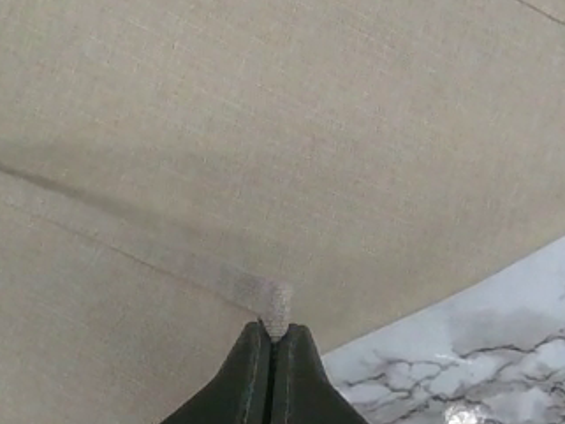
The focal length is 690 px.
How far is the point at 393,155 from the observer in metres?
0.279

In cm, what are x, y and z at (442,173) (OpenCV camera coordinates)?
(6.7, -1.6, 28.5)

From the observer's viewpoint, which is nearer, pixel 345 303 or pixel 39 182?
pixel 39 182

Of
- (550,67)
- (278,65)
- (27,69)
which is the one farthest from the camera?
(550,67)

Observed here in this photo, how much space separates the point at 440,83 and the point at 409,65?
0.016 meters

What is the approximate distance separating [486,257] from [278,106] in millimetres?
111

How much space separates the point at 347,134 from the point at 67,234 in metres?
0.112

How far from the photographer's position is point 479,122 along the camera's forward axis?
287 millimetres

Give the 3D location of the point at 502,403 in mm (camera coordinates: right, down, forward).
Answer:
(100, 87, 305)

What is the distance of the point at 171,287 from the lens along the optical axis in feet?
0.852

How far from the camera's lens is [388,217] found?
28.1cm

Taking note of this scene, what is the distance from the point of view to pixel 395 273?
28.4 centimetres

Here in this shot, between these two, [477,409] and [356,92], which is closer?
[356,92]

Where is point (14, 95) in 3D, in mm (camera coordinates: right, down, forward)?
(-92, -40, 242)

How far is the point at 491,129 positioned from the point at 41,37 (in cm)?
17.9

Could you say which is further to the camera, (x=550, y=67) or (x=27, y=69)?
(x=550, y=67)

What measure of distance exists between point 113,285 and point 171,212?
0.113 ft

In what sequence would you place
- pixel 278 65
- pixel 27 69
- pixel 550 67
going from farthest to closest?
pixel 550 67, pixel 278 65, pixel 27 69

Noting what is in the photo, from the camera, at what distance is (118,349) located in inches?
10.17

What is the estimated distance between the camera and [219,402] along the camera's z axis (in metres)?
0.099

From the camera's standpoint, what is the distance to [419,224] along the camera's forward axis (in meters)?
0.285

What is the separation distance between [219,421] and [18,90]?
0.186 metres

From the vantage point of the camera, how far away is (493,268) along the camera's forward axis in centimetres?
29.6
